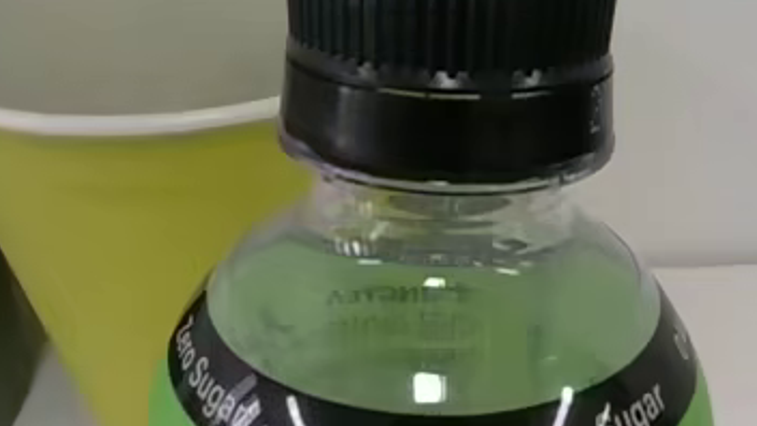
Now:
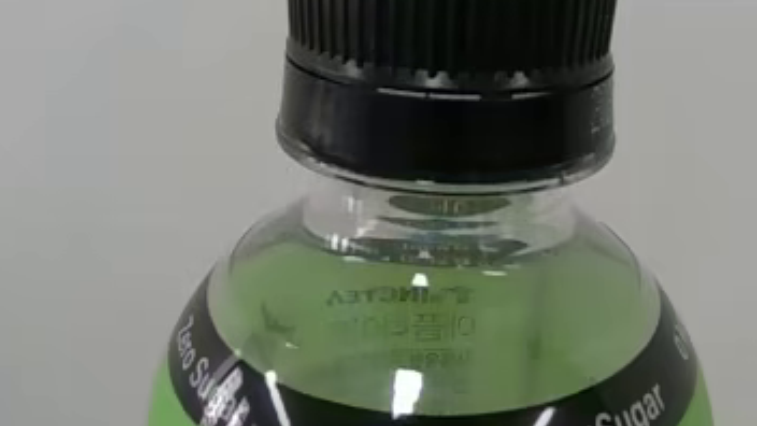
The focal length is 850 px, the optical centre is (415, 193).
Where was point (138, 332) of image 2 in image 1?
out of view
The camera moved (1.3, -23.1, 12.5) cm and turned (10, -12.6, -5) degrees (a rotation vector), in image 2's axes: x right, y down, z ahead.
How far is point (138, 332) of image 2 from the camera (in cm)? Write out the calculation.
In image 1: out of view, so can't triangulate
Depth by eye ≈ 26.0 cm
